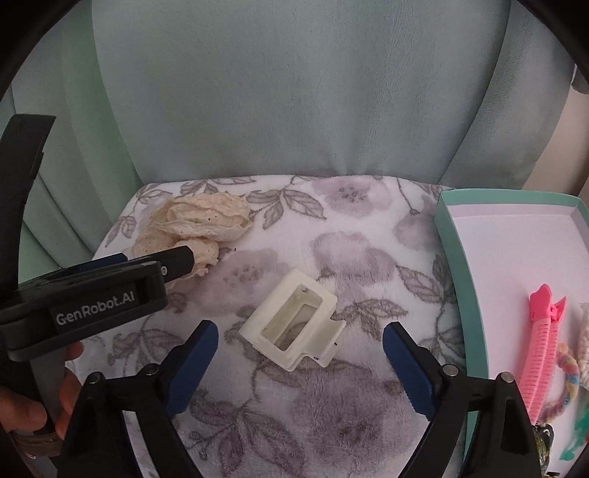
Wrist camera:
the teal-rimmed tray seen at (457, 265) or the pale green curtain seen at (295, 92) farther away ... the pale green curtain
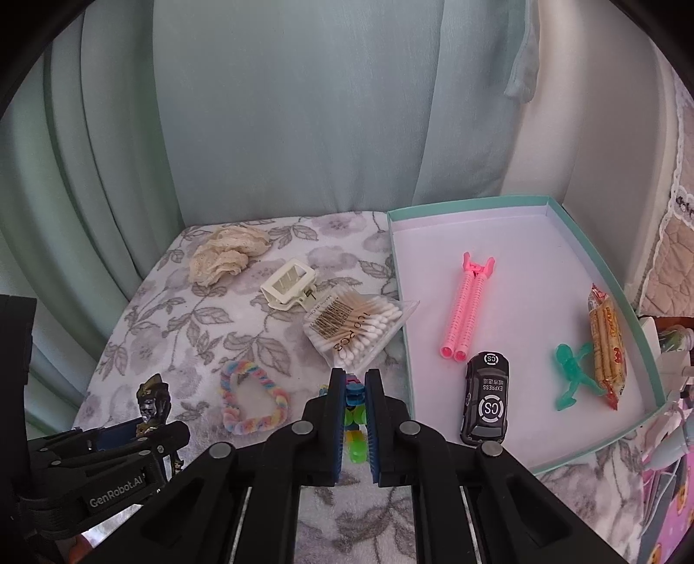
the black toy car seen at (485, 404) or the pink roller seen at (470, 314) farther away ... the pink roller
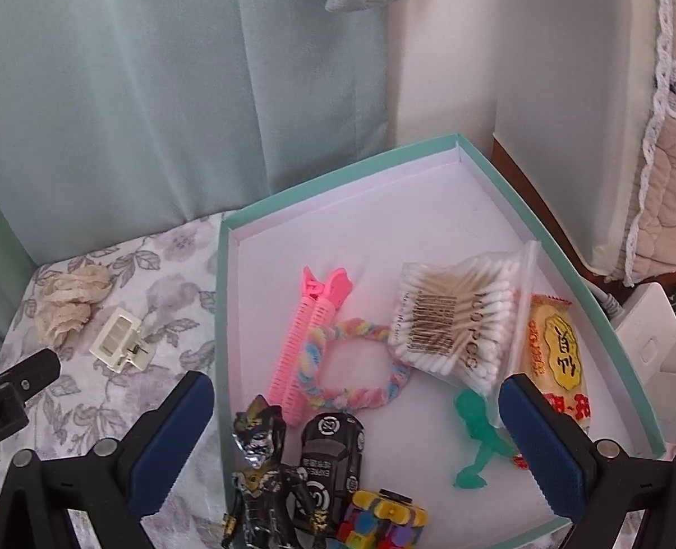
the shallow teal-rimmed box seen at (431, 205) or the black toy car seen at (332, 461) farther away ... the shallow teal-rimmed box
